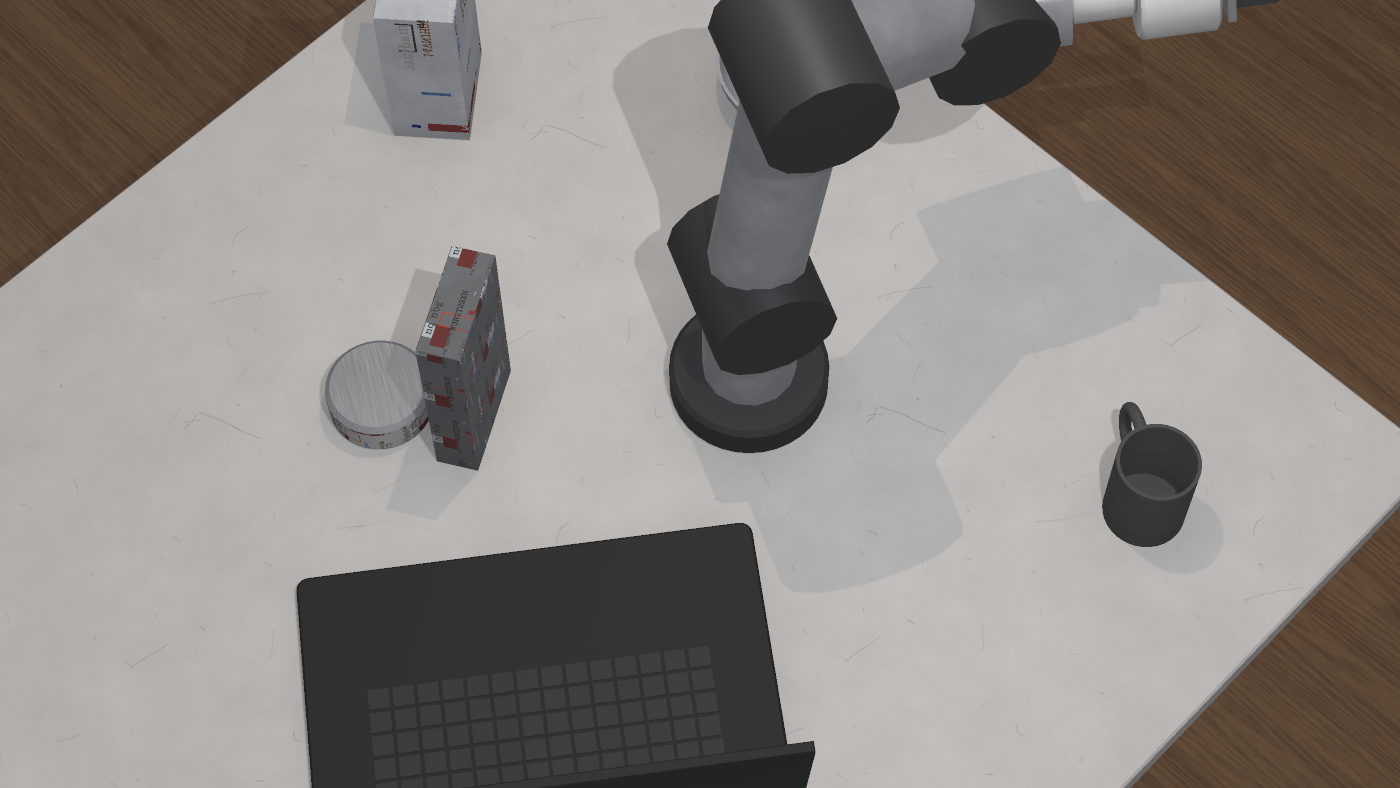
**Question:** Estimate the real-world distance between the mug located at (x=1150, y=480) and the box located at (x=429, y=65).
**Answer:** 2.2ft

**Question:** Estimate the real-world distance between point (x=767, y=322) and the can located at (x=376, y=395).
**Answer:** 1.1ft

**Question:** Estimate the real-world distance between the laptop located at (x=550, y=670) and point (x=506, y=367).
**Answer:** 0.9ft

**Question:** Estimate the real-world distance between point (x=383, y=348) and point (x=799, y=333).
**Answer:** 1.2ft

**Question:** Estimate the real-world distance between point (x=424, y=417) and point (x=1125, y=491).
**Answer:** 1.8ft

